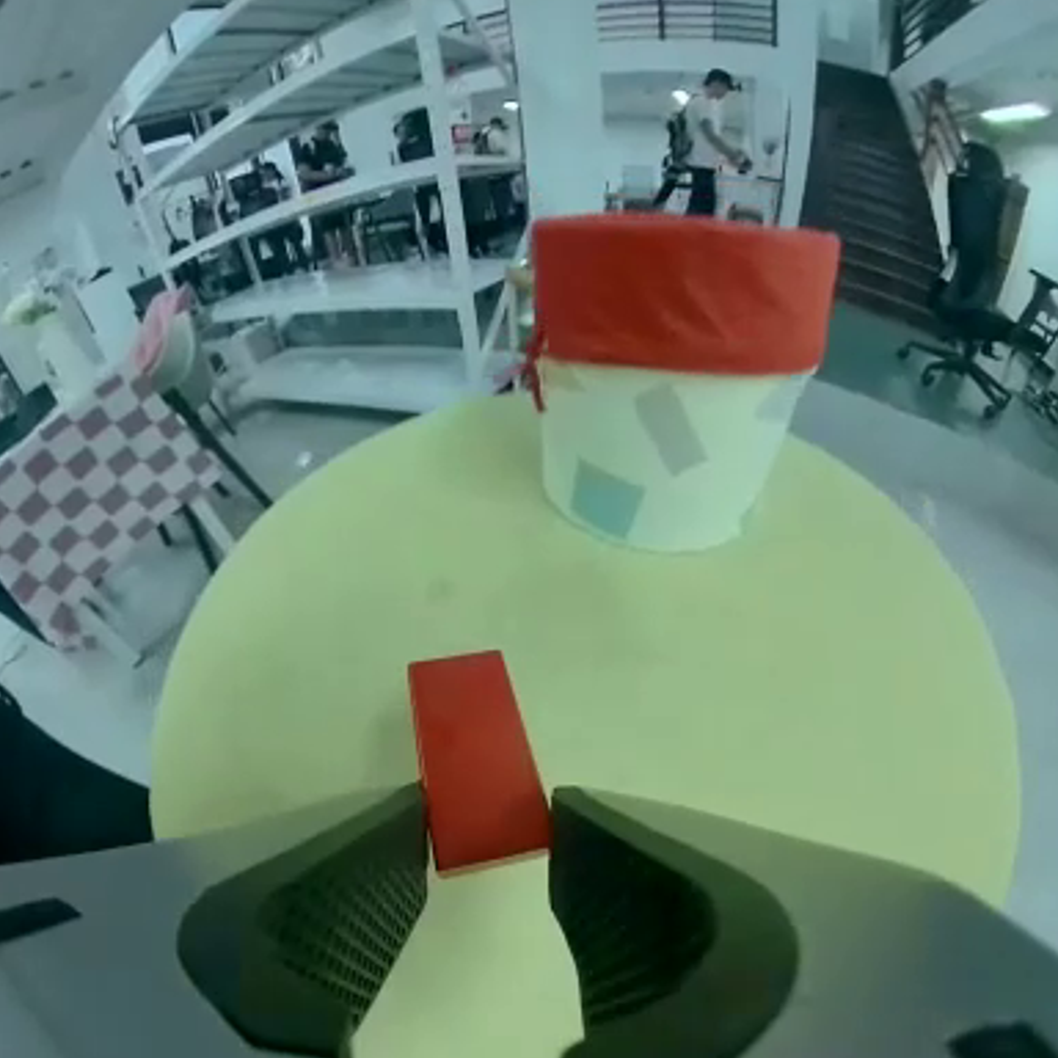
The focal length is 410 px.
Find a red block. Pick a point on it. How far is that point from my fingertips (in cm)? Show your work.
Where the fingertips would meet: pixel (471, 779), depth ≈ 10.7 cm
Red block: pixel (483, 759), depth ≈ 12.0 cm
Forward = object depth − fingertip depth = 12.0 − 10.7 = 1.3 cm
Right of the fingertips ≈ 0.3 cm
Down from the fingertips ≈ 0.0 cm
Distance = √(forward² + right² + down²) = √(1.3² + 0.3² + 0.0²) = 1.3 cm
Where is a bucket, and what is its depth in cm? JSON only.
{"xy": [684, 365], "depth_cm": 16.8}
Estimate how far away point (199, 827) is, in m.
0.17
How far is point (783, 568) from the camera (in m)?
0.24
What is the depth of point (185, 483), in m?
1.04
